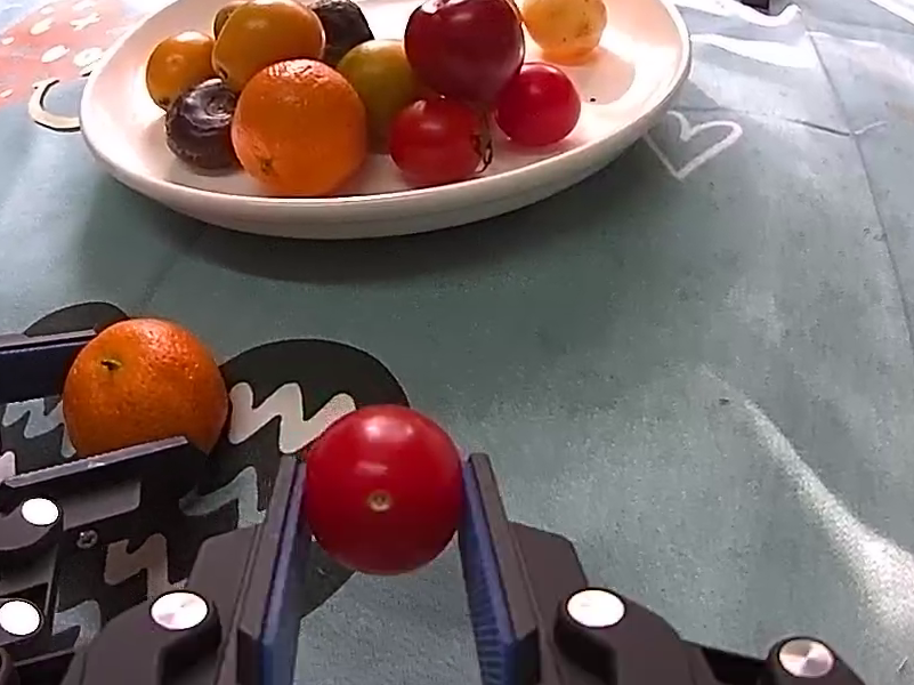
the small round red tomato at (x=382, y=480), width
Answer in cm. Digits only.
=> 2.4
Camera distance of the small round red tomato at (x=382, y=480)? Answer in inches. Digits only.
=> 3.9
